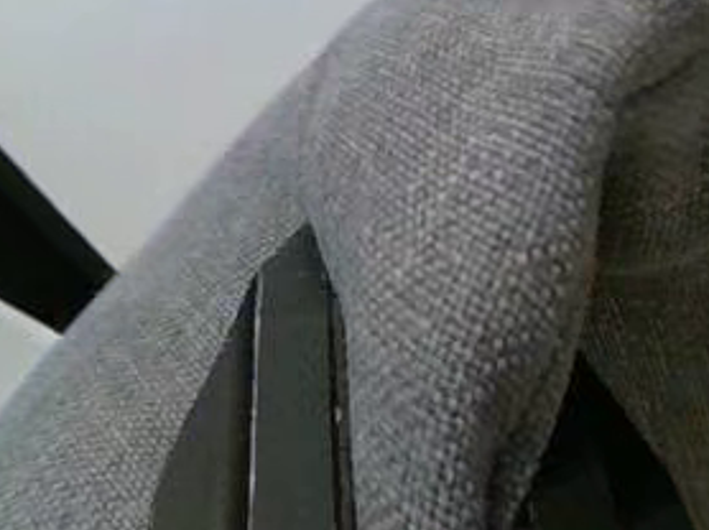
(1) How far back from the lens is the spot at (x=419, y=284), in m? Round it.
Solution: Maybe 0.07 m.
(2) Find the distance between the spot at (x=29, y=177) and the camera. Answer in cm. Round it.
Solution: It's about 120 cm away.
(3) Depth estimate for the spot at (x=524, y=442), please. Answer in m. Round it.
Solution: The depth is 0.07 m.
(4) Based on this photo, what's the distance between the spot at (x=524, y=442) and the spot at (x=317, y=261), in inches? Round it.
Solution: About 1 in, straight-line.
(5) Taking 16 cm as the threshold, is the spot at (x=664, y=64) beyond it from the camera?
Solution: no
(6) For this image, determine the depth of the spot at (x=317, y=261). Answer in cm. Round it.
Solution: That's 9 cm.
